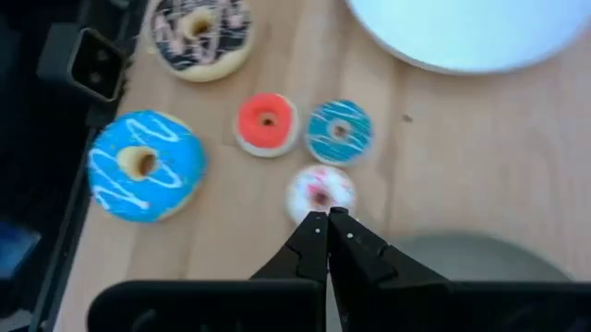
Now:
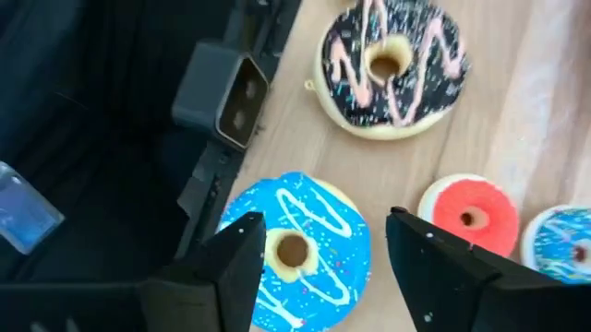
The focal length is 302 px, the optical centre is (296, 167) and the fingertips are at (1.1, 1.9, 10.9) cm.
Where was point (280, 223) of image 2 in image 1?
[130, 142]
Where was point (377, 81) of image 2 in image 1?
[188, 37]
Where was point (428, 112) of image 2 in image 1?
[222, 51]
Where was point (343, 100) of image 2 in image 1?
[166, 53]
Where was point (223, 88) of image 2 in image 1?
[72, 51]
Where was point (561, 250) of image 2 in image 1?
[321, 127]
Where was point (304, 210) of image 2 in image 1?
[145, 130]
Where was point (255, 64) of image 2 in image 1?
[103, 37]
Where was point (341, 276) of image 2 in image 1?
[172, 167]
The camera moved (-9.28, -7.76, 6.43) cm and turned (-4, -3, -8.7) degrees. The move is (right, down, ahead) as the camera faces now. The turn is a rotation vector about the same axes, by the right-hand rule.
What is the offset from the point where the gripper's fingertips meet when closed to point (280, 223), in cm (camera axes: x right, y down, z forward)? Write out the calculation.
In image 1: (130, 142)
Lens distortion: small
Corrected for the turn = (130, 142) rotated by (4, 3, 8.7) degrees = (155, 98)
Shift in x = 155 - 280 = -125 px
Pixels from centre = 155 - 296 = -141 px
Depth = (focal length · move right - pixels from centre · move ahead) / shift = (302 · (-9.28) - (-141) · 6.43) / (-125) = (-2802.56 - (-906.63)) / (-125) = -1895.93 / (-125) = 15.2 cm
Right of the camera = (x - centre x) · depth / focal length = (280 - 296) · 15.2 / 302 = -0.8 cm
Down from the camera = (y - centre y) · depth / focal length = (223 - 167) · 15.2 / 302 = 2.8 cm
From the fingertips = (right, down, depth) - fingertips = (-0.8, 2.8, 15.2) - (1.1, 1.9, 10.9) = (-1.9, 0.9, 4.3) cm
Between the fingers? no
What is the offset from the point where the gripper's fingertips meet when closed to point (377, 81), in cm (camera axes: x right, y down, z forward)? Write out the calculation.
In image 1: (188, 37)
Lens distortion: small
Corrected for the turn = (188, 37) rotated by (4, 3, 8.7) degrees = (225, -1)
Shift in x = 225 - 377 = -152 px
Pixels from centre = 225 - 296 = -71 px
Depth = (focal length · move right - pixels from centre · move ahead) / shift = (302 · (-9.28) - (-71) · 6.43) / (-152) = (-2802.56 - (-456.53)) / (-152) = -2346.03 / (-152) = 15.4 cm
Right of the camera = (x - centre x) · depth / focal length = (377 - 296) · 15.4 / 302 = 4.1 cm
Down from the camera = (y - centre y) · depth / focal length = (81 - 167) · 15.4 / 302 = -4.4 cm
From the fingertips = (right, down, depth) - fingertips = (4.1, -4.4, 15.4) - (1.1, 1.9, 10.9) = (3.0, -6.3, 4.5) cm
Between the fingers? no
